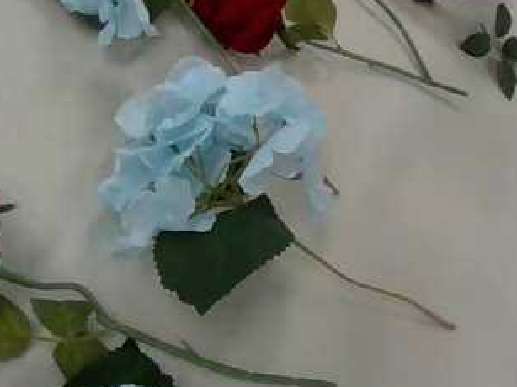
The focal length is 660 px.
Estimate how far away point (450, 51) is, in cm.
74.4
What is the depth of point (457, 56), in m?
0.744
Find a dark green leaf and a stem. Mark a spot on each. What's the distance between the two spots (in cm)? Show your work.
Dark green leaf: at (234, 248), depth: about 37.7 cm
Stem: at (91, 300), depth: about 38.4 cm
Difference across the image: about 9.0 cm
Depth difference = 38.4 - 37.7 = 0.7 cm
Total distance = sqrt(difference across the image^2 + depth difference^2) = sqrt(9.0^2 + 0.7^2) = 9.0 cm
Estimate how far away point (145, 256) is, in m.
0.443
